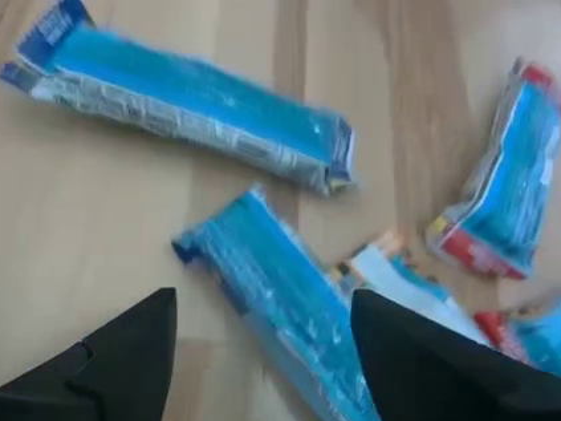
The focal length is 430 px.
Work out how far left or right the blue bar at (284,320) is from the claw. [centimeters] -> 0.7 to the right
Along the viewing direction, how far away is the blue bar at (284,320), in centimeters? Leave out the unit. -> 12.8
Robot, how far up or down in your own frame do you need to shift to line up with the blue bar at (284,320), in centimeters? -> 1.4 down
